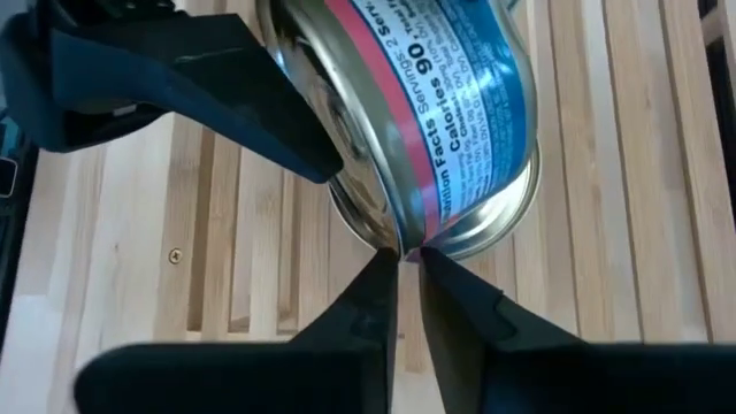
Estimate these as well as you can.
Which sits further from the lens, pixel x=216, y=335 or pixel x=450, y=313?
pixel x=216, y=335
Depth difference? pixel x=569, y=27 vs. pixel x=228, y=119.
10.9 cm
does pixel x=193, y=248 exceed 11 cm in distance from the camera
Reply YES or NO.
YES
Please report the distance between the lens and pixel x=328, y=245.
20.1 cm
